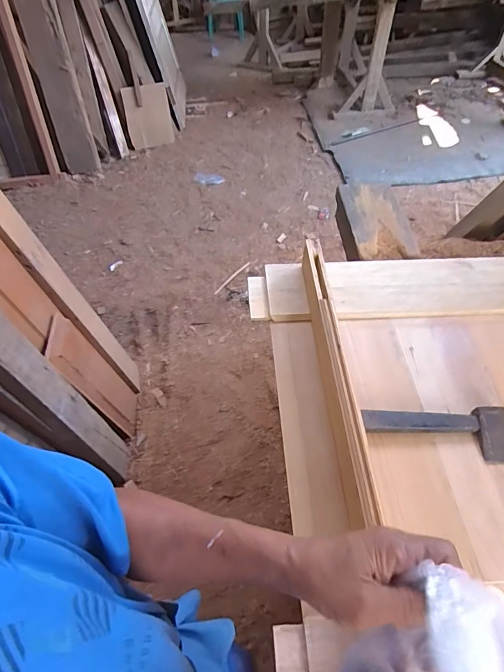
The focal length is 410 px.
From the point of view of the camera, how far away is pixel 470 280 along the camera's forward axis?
1.109m

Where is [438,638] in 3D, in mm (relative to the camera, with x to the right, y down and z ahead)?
(91, 149, 200)

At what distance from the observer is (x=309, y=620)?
651 millimetres

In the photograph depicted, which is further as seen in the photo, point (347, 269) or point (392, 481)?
point (347, 269)

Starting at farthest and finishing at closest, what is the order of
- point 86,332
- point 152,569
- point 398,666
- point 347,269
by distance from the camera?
point 86,332 > point 347,269 > point 152,569 > point 398,666

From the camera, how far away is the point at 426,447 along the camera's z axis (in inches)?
32.99

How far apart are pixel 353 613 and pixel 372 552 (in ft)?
0.146

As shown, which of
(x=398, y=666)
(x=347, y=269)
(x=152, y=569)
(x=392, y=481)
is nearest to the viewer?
(x=398, y=666)

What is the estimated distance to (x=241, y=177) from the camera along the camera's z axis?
9.185 ft

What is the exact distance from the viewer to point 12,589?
0.216 m

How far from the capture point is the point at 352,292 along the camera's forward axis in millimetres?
1091

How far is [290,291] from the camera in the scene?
109.4 cm

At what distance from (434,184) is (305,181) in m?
0.775

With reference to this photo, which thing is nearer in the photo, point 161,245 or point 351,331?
point 351,331

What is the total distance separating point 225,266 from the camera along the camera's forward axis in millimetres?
2236

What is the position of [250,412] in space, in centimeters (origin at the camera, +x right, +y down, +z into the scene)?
(-0.7, 31.3, 166.1)

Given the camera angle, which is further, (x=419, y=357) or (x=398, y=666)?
(x=419, y=357)

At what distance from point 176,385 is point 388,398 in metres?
1.050

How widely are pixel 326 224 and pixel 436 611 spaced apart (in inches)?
93.62

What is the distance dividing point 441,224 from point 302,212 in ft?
2.503

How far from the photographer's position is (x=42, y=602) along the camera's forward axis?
0.747 feet

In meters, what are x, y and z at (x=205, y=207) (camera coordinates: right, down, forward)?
(-0.296, -0.797, 2.558)

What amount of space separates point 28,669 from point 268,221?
2.384 meters
